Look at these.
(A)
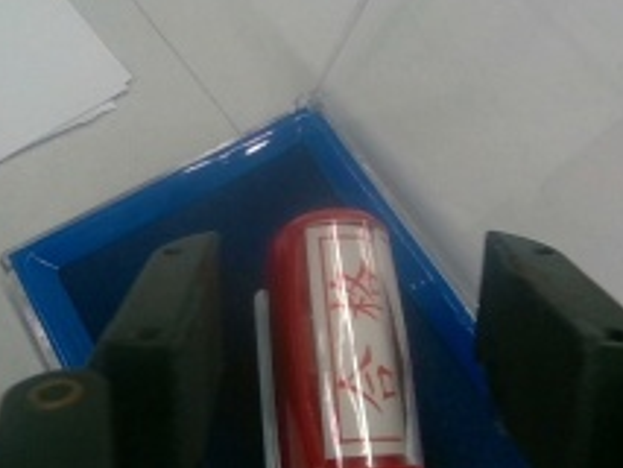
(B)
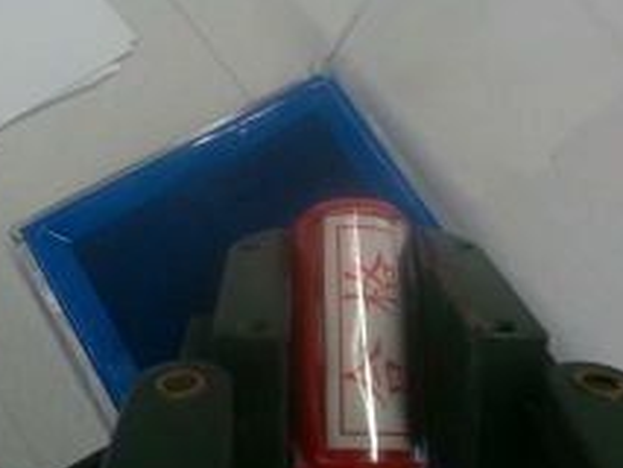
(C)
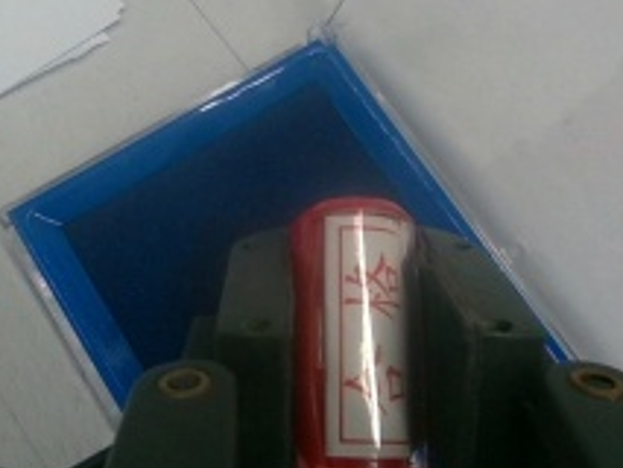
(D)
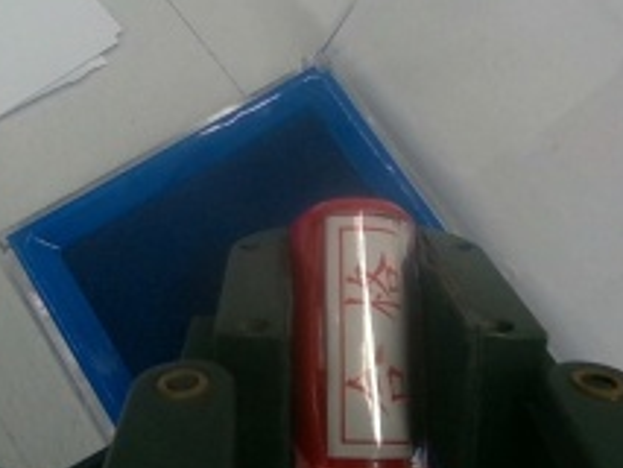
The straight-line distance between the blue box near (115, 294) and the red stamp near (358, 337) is 6.6 cm.
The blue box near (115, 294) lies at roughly 13.3 cm from the camera.
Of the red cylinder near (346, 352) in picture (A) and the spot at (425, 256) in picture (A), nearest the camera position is the red cylinder near (346, 352) in picture (A).
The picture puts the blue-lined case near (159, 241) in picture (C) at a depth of 13.4 cm.
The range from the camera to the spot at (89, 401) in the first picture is 6.7 cm.
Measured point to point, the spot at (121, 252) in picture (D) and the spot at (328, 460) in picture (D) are 7.3 cm apart.
